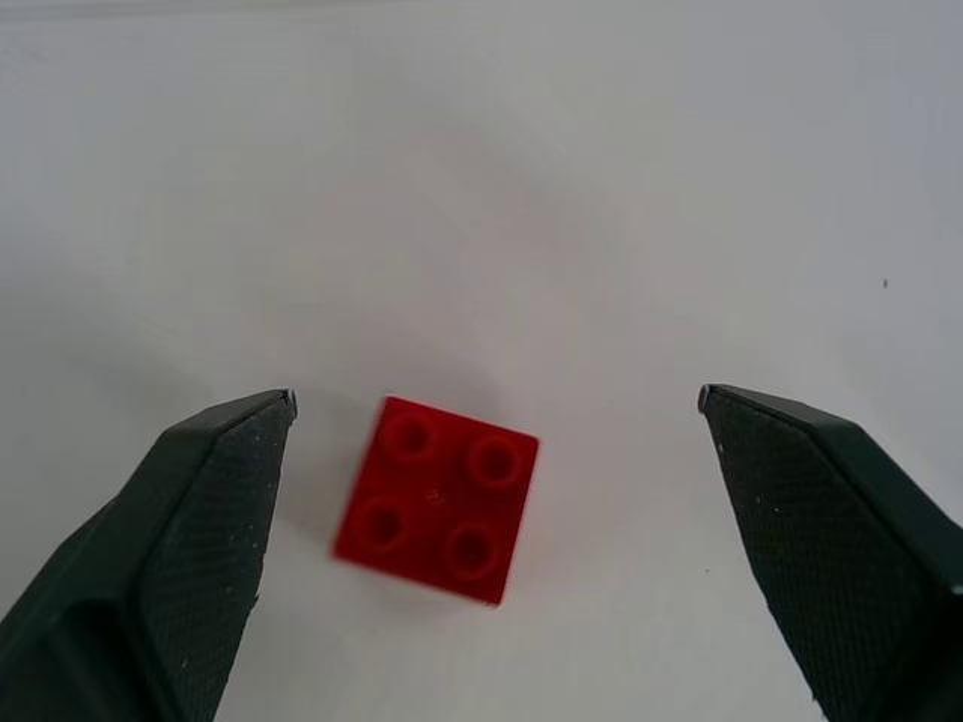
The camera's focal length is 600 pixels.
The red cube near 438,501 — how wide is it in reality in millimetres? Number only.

32

